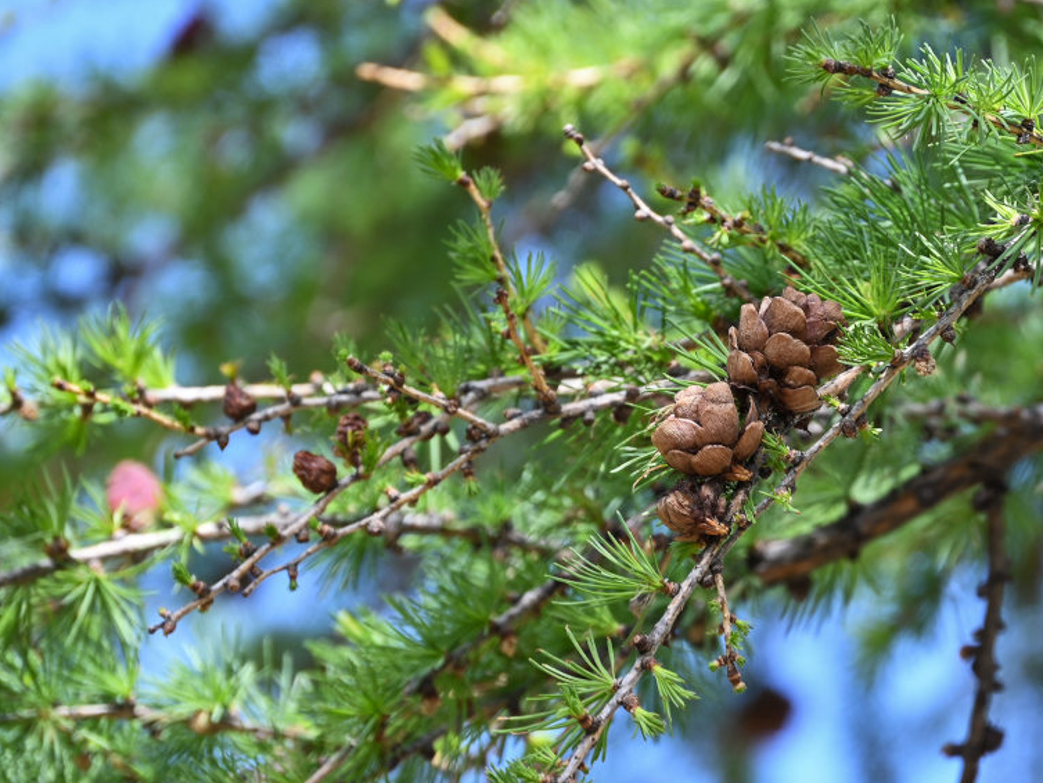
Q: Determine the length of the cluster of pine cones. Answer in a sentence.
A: Along its longest axis, the cluster of pine cones measures 5.1 centimeters.
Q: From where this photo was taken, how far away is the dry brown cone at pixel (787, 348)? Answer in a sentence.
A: The dry brown cone at pixel (787, 348) has a depth from the camera of 35.6 centimeters.
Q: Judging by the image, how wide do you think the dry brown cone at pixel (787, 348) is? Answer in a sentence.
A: For the dry brown cone at pixel (787, 348), the width is 2.1 centimeters.
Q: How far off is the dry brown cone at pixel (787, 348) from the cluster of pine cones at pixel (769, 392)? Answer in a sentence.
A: Measured point to point, the cluster of pine cones at pixel (769, 392) and the dry brown cone at pixel (787, 348) are 0.9 centimeters apart.
